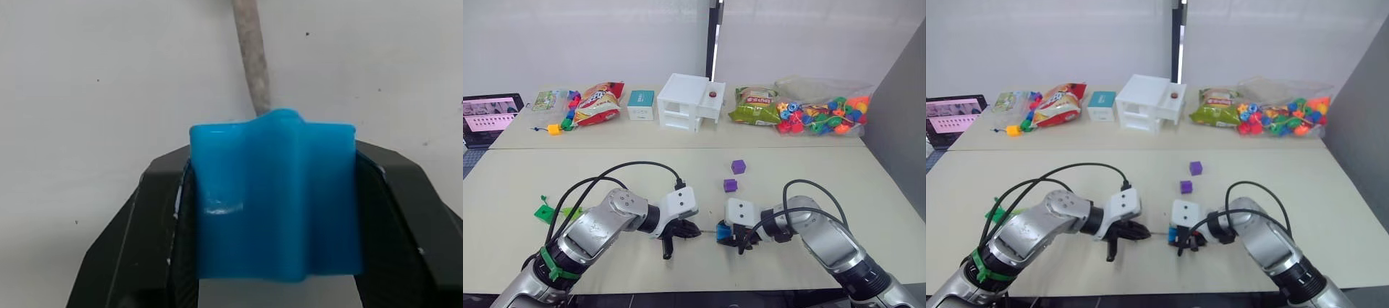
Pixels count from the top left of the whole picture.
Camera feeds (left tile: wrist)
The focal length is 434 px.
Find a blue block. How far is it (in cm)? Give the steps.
Location: (275, 194)
Edges: (271, 111), (280, 282)
Apparent size = √((280 − 271)² + (282 − 111)²) = 171 px
Actual size ≈ 3.0 cm
Distance from the camera = focal length × actual size ÷ apparent size = 434 × 3.0 ÷ 171 = 7.6 cm
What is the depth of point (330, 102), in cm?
10.8
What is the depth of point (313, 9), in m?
0.114
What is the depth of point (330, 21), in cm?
11.4
